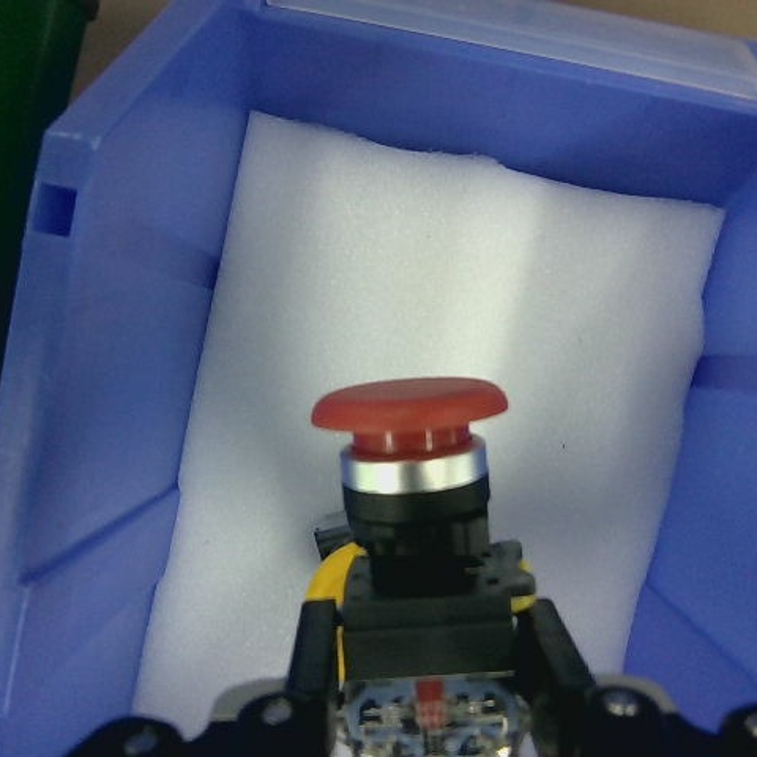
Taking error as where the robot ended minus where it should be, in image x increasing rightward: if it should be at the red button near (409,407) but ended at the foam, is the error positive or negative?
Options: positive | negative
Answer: positive
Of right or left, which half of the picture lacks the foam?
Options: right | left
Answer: left
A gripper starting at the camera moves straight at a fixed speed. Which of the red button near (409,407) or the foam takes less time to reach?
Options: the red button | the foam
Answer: the red button
